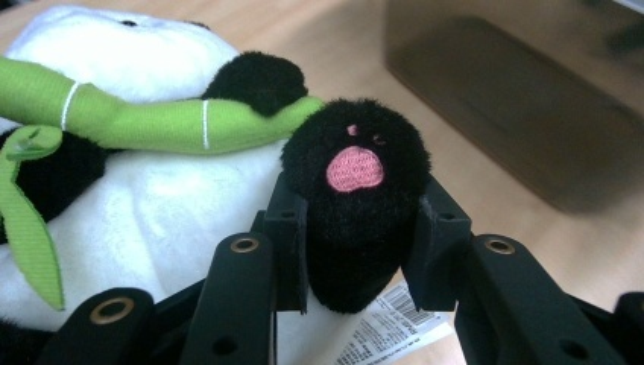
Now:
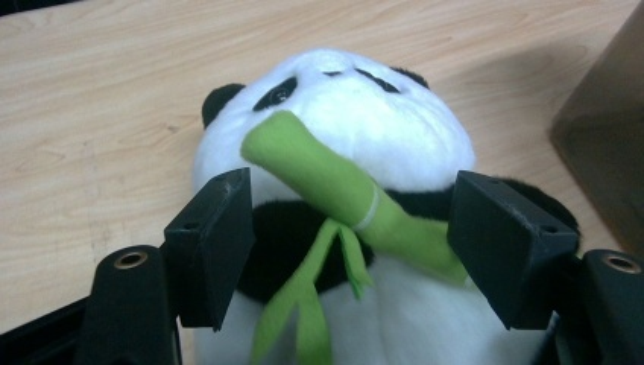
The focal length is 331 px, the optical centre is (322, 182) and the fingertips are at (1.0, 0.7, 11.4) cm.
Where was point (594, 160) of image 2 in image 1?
[427, 74]
